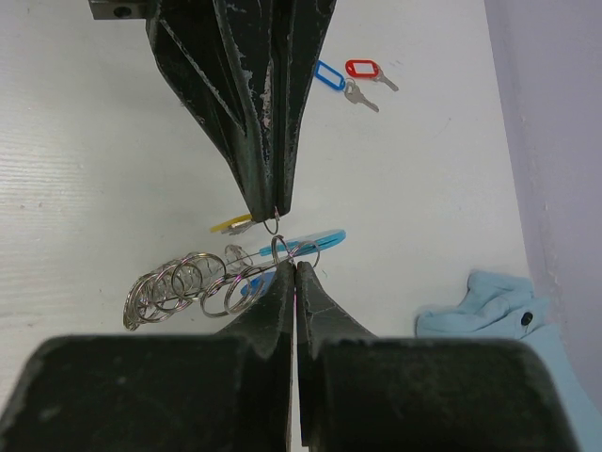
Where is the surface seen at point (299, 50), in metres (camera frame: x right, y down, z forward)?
(0.000, -0.055, 0.114)

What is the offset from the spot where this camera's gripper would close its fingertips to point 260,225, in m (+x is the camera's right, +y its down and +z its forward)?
(-0.036, -0.018, 0.190)

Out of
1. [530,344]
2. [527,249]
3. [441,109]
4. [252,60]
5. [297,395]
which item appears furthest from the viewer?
[527,249]

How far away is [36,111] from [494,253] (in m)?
0.55

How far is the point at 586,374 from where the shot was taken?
20.59 inches

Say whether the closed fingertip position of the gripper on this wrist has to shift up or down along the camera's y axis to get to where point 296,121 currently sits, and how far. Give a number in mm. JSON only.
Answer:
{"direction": "up", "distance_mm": 53}

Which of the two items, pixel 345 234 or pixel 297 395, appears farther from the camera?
pixel 345 234

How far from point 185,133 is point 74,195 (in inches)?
3.97

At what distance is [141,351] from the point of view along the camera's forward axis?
0.111ft

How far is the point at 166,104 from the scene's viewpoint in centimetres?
31.1

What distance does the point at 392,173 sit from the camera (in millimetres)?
442

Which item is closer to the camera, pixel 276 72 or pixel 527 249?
pixel 276 72

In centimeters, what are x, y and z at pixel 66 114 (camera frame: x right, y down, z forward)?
(-17.5, -8.4, 27.0)

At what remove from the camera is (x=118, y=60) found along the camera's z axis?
29.6cm

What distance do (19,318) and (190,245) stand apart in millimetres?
122

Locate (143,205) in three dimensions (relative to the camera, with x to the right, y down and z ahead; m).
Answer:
(-0.124, -0.017, 0.289)

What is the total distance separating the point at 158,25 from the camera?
0.13 meters

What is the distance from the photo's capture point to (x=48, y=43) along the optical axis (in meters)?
0.27

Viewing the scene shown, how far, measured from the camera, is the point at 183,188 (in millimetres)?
308

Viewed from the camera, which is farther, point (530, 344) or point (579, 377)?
point (579, 377)

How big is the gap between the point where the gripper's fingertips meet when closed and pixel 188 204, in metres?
0.19

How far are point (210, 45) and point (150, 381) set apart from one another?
0.399 ft

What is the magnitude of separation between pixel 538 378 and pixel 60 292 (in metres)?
0.29

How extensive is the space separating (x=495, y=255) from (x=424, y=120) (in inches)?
8.66

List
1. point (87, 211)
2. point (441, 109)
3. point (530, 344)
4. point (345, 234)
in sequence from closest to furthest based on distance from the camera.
point (87, 211)
point (345, 234)
point (530, 344)
point (441, 109)

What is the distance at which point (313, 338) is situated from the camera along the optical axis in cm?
7.5

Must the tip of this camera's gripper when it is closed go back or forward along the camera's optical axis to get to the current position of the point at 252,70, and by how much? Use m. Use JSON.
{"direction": "back", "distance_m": 0.040}
